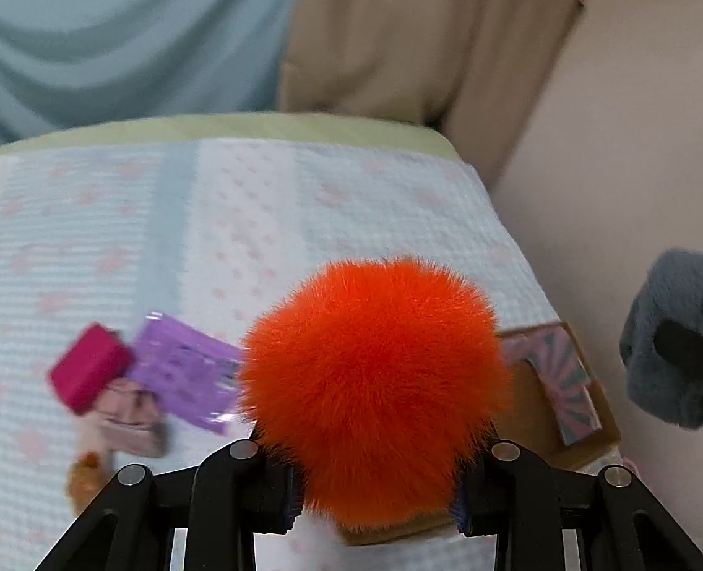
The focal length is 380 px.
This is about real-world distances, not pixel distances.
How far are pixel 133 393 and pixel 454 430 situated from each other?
418 millimetres

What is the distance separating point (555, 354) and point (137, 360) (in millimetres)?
527

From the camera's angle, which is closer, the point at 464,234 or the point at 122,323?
the point at 122,323

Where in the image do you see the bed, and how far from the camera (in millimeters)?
(65, 251), 492 millimeters

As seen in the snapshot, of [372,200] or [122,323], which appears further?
[372,200]

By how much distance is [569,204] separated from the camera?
2.285 feet

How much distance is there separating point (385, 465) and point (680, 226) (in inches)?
25.76

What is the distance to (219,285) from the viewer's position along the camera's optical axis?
20.29 inches

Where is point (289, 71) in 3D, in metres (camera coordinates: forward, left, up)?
(0.707, 0.137, 0.451)

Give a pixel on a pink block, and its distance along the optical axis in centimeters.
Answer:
(88, 366), 36.6 centimeters

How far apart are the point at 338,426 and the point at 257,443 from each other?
0.84 inches

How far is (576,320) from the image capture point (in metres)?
0.692

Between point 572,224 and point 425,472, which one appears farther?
point 572,224

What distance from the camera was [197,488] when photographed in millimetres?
64

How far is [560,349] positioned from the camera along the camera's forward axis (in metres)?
0.415

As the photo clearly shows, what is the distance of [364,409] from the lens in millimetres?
74

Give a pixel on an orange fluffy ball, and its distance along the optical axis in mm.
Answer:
(376, 382), 76 mm

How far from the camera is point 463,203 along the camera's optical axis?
728mm

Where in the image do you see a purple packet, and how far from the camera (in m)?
[184,376], 0.427 m

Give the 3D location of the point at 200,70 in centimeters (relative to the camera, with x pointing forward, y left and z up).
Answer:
(80.9, 39.5, 55.0)

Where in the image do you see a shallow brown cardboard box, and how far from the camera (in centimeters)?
(599,418), 35.9 centimeters

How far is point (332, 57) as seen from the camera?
67.2cm
